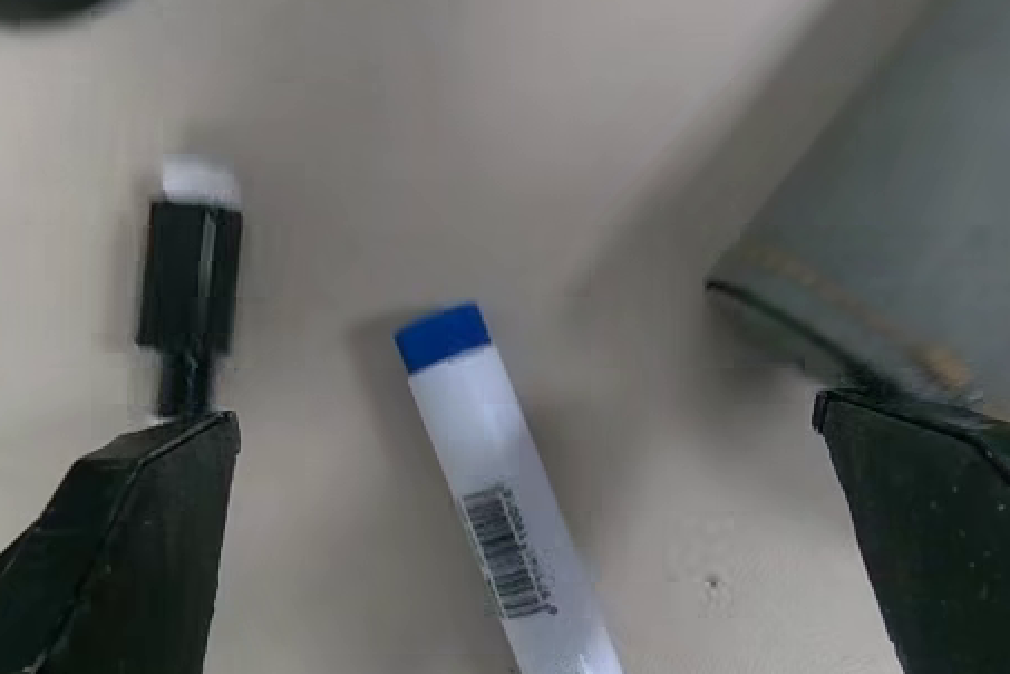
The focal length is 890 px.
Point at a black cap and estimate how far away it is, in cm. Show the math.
Location: (186, 275)
Edges: (143, 284), (234, 293)
Apparent size = sqrt((234 - 143)**2 + (293 - 284)**2) = 91 px
True size ~ 1.5 cm
Distance from the camera = focal length * true size / apparent size = 890 * 1.5 / 91 = 14.7 cm
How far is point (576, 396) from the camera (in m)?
0.14
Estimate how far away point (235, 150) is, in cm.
14.8
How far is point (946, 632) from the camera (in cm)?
8.1
